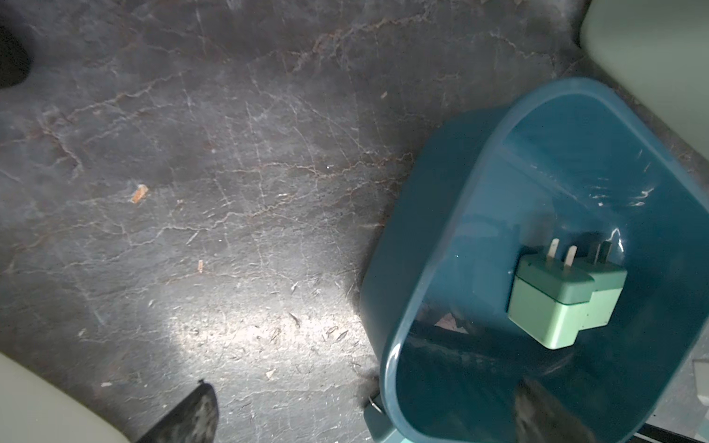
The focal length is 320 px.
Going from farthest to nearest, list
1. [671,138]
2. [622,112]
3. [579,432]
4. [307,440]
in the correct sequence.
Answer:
[671,138], [307,440], [622,112], [579,432]

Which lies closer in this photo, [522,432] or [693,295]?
[522,432]

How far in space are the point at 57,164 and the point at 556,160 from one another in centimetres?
25.2

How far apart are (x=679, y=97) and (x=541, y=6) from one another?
10.1cm

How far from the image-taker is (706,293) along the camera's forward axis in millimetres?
212

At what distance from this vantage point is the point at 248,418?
0.182 metres

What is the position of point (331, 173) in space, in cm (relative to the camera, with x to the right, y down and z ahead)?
(-1.1, -2.3, 16.2)

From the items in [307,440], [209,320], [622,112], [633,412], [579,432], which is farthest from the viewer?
[633,412]

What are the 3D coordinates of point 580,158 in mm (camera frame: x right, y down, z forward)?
(131, -34, 182)

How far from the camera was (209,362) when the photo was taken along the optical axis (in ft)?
0.542

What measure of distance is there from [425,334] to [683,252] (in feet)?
0.632

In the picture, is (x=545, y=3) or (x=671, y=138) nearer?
(x=545, y=3)

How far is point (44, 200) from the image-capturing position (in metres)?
0.127

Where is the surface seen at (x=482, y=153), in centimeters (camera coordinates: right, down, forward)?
(4.5, -2.2, 11.1)

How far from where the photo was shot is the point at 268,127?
147 mm

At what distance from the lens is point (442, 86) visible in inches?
6.72

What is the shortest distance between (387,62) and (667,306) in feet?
0.873

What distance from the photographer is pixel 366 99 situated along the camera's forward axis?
0.522 feet

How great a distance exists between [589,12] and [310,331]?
235 millimetres

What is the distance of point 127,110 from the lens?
0.422 ft

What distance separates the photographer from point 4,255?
0.127 m

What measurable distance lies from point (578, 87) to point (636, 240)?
7.69 inches

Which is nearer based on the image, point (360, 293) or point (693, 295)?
point (360, 293)
